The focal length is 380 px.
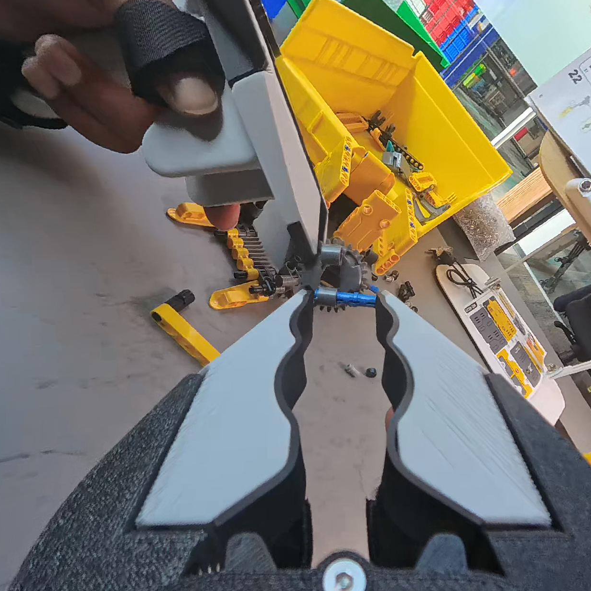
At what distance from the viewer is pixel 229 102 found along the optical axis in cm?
15.7

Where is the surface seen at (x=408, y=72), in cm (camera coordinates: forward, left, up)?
(56.4, -16.6, 31.1)

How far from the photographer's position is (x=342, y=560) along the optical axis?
0.171 feet

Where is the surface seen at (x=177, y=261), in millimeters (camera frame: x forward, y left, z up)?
(234, 65, 17)

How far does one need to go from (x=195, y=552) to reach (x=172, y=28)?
15.8cm

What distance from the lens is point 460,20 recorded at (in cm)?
436.4

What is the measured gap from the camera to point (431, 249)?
1.504 feet

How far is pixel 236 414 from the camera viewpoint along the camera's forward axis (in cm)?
8.3

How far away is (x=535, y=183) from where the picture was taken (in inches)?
91.27

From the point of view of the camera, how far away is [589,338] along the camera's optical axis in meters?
1.896

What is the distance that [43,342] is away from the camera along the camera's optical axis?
0.560 feet

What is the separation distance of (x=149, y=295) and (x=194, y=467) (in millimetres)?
152

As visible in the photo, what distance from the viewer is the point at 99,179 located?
0.777 feet

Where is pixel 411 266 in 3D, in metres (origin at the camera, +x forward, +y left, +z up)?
(0.412, -0.130, 0.029)
